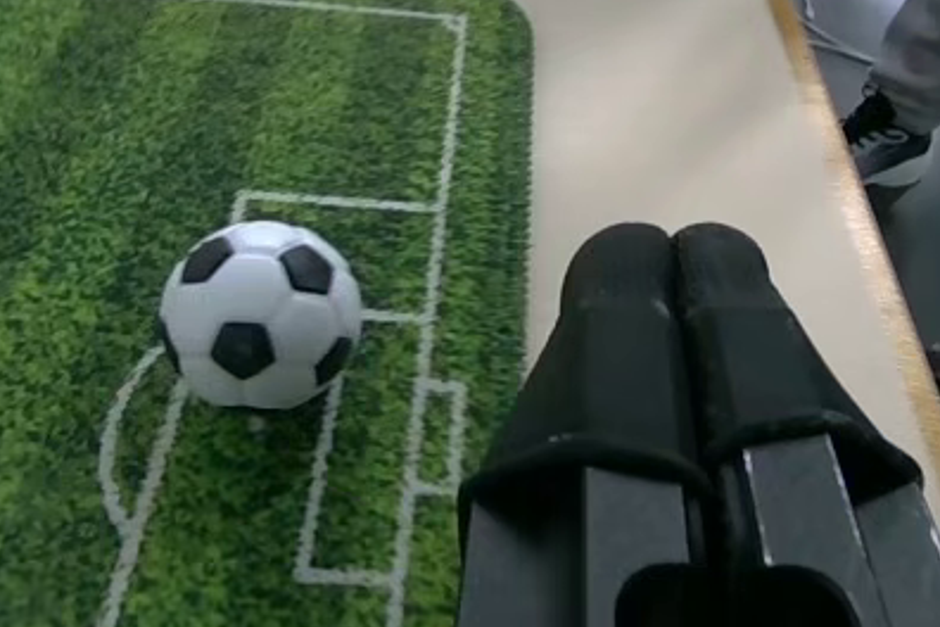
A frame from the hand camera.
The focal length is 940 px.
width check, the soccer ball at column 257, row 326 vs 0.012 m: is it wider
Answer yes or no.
yes
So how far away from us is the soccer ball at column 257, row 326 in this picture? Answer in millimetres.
About 113 mm from the camera.
